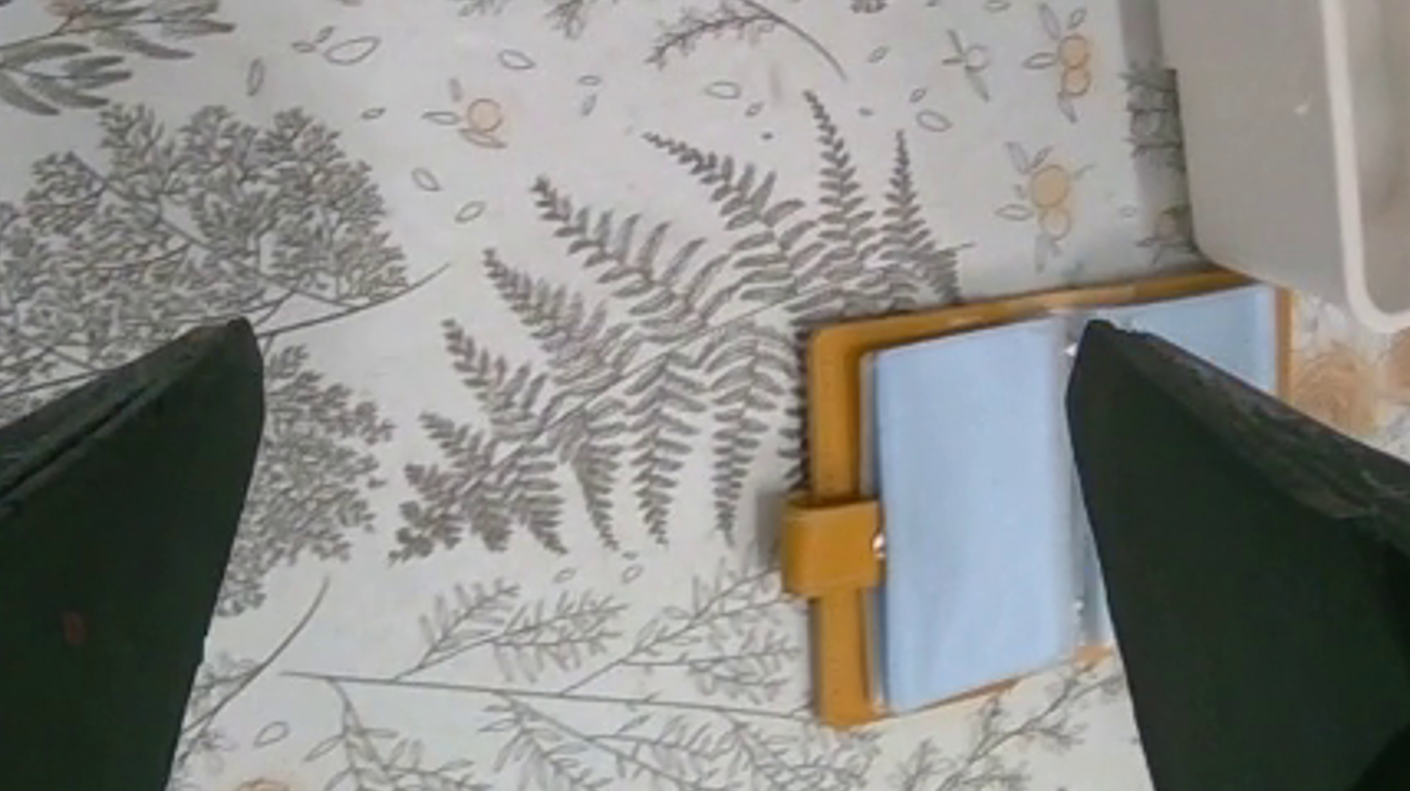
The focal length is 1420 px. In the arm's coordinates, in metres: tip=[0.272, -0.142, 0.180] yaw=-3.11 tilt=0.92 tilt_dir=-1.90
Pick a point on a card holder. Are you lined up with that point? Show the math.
Card holder: at (1042, 608)
Going straight down, the gripper lands at: (352, 253)
Offset right in the image ≈ 0.177 m
Offset up in the image ≈ -0.099 m
Image right, in the arm's axes = (cos(yaw), sin(yaw)) = (cos(-3.11), sin(-3.11)) = (-1.000, -0.032)
Image up, in the arm's axes = (-sin(yaw), cos(yaw)) = (0.032, -1.000)
Move = offset right × image right + offset up × image up = 0.177 × (-1.000, -0.032) + (-0.099) × (0.032, -1.000) = (-0.180, 0.093) m
Target = tip + move = (0.272, -0.142) + (-0.180, 0.093) = (0.092, -0.049) m
Distance to move = √((-0.180)² + 0.093²) = 0.203 m
Lined up (within 0.02 m)? 0.203 ≥ 0.02, so no
